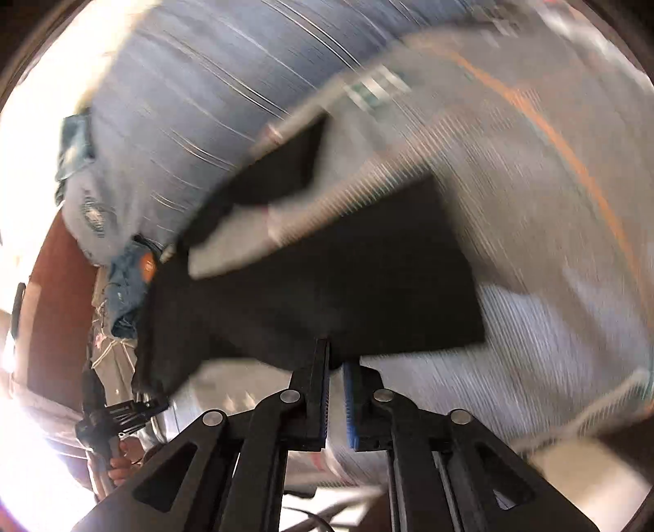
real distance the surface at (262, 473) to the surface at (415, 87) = 28.7 cm
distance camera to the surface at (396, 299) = 14.1 cm
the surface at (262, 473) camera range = 4.7 cm
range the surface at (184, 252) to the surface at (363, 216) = 34.7 cm
